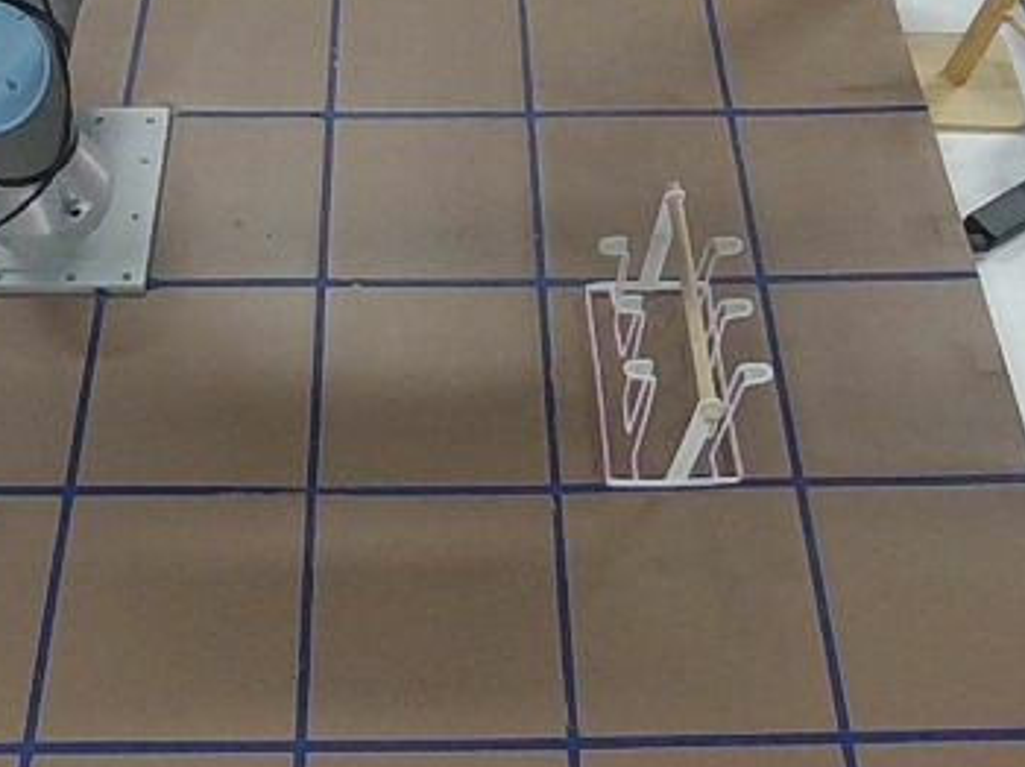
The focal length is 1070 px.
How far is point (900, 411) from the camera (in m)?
1.096
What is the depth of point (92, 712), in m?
0.962
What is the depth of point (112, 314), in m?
1.164
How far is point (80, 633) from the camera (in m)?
0.996
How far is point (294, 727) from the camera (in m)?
0.953
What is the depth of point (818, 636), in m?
0.987
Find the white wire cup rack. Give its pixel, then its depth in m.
(669, 390), 1.110 m
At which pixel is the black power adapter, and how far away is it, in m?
(1005, 215), 1.284 m
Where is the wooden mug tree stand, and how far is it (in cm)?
(982, 74), 140.3 cm
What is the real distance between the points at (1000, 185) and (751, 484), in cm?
58.4
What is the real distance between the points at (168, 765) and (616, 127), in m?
0.850
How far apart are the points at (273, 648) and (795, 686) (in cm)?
47.3
